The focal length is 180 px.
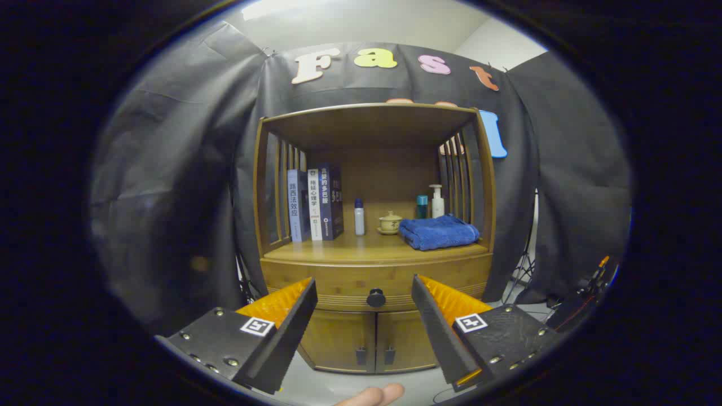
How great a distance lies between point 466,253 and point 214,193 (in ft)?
2.833

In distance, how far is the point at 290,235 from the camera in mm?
539

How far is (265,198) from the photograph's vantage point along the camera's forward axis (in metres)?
0.407

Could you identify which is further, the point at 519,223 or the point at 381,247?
the point at 519,223

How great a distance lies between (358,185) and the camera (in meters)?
0.716

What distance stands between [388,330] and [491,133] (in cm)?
104.6

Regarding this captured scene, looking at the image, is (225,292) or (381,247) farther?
(225,292)

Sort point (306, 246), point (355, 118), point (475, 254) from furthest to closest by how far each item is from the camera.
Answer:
point (306, 246), point (355, 118), point (475, 254)

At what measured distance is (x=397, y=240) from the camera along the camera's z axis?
526 mm

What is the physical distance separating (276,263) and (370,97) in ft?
2.724

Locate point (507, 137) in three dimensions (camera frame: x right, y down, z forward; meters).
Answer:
(0.782, -0.461, 0.703)

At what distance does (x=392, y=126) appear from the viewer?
471 millimetres

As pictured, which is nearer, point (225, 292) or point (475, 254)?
point (475, 254)

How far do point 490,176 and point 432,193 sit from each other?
0.363 meters

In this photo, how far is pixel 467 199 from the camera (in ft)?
1.625

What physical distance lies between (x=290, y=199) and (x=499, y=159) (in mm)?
959

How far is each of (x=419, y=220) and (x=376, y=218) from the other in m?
0.221

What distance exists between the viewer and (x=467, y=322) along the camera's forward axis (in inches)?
2.46

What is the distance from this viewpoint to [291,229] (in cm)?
53.2

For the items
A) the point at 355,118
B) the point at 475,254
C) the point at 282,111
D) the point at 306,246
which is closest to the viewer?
the point at 475,254

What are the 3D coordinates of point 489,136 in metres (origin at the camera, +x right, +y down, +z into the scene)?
(0.638, -0.431, 0.706)

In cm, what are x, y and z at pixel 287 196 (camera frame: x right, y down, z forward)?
(-23.5, -5.0, 53.3)

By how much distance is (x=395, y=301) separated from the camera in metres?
0.356
